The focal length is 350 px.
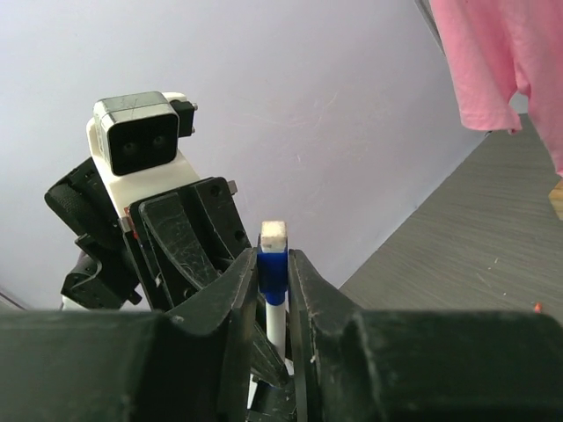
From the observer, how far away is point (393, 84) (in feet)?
2.52

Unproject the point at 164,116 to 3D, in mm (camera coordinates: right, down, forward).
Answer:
(-65, -57, 198)

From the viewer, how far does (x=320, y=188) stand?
0.76 m

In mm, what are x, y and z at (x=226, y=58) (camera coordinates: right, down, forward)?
(-96, -298, 655)

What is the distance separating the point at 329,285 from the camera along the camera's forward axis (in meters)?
0.10

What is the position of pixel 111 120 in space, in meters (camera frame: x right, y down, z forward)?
(-0.088, -0.051, 0.183)

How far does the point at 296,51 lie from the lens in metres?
0.69

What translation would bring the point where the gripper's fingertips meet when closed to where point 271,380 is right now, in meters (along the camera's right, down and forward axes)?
(0.000, 0.064, 0.020)

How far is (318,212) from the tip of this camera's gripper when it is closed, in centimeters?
62.7

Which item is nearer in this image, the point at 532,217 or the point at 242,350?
the point at 242,350

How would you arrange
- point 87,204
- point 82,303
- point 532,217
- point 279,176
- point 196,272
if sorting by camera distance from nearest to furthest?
1. point 196,272
2. point 87,204
3. point 82,303
4. point 532,217
5. point 279,176

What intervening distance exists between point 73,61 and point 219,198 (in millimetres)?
540

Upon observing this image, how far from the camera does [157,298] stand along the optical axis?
0.22m

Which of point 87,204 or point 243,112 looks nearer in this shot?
point 87,204

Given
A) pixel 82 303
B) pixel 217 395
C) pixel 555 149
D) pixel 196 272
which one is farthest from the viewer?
pixel 555 149

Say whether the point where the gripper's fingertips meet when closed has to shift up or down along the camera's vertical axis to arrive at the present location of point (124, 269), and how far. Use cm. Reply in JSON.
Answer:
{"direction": "down", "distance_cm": 3.1}

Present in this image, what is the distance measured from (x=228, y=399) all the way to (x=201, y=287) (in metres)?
0.12

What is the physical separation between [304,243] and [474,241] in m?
0.33

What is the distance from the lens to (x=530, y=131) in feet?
2.31

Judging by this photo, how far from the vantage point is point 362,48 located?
731mm

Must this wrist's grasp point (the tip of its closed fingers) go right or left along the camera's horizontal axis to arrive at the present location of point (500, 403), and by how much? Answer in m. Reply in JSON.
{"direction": "right", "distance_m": 0.021}

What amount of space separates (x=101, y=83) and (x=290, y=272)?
63.0cm

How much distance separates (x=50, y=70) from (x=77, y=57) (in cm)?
4.9

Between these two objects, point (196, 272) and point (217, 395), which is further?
point (196, 272)

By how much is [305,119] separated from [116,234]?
1.742 ft

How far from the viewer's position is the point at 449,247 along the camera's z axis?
2.042ft

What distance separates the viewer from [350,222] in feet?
2.61
